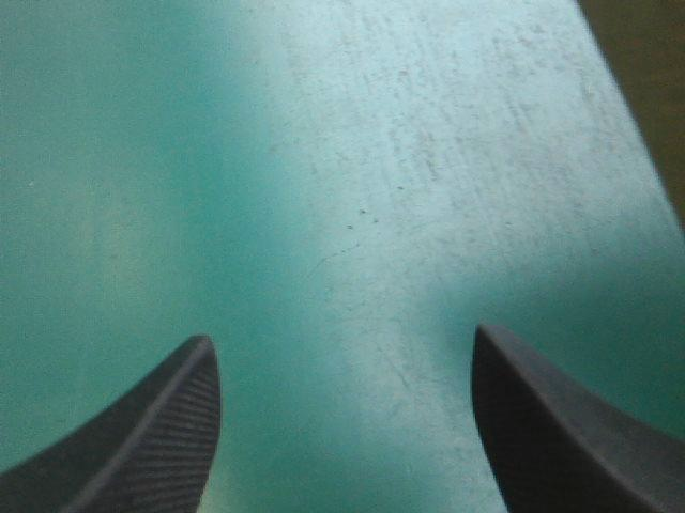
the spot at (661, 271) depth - 307 millimetres
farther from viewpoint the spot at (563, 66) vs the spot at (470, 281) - The spot at (563, 66)
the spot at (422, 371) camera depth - 296 millimetres
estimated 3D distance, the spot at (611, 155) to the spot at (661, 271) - 80 millimetres
